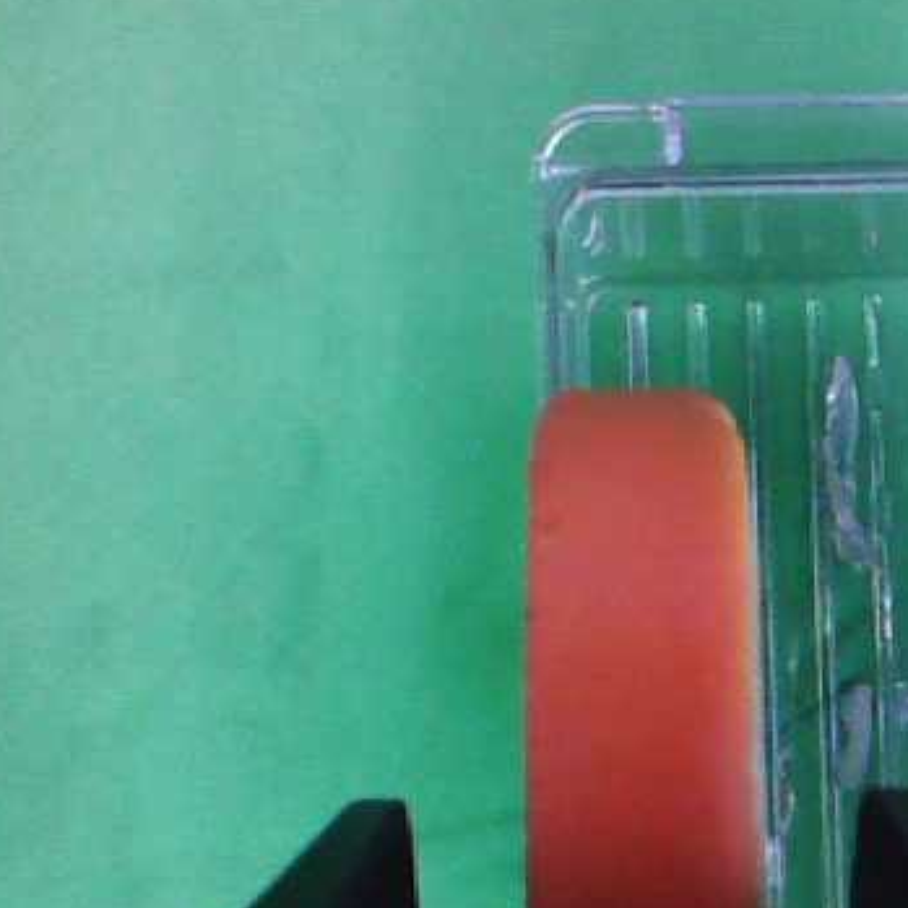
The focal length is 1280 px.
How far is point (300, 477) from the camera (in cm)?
23.1
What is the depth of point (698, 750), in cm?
10.2
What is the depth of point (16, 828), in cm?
22.8
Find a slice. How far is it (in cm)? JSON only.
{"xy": [646, 859], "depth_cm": 10.1}
